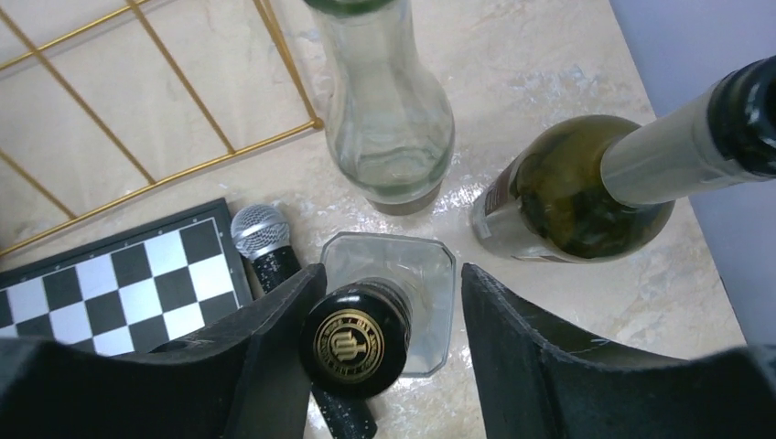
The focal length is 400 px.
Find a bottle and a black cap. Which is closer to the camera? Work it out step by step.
Bottle: at (575, 206), depth: about 17.5 cm
Black cap: at (354, 338), depth: about 9.9 cm
Comparison: 9.9 < 17.5
Answer: black cap
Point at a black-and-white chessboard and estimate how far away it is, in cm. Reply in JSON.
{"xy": [117, 296], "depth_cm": 37.2}
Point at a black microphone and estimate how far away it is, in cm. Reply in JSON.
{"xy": [260, 223], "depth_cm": 34.3}
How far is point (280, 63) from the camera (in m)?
0.40
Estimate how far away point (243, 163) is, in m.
0.40
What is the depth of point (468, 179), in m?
0.38
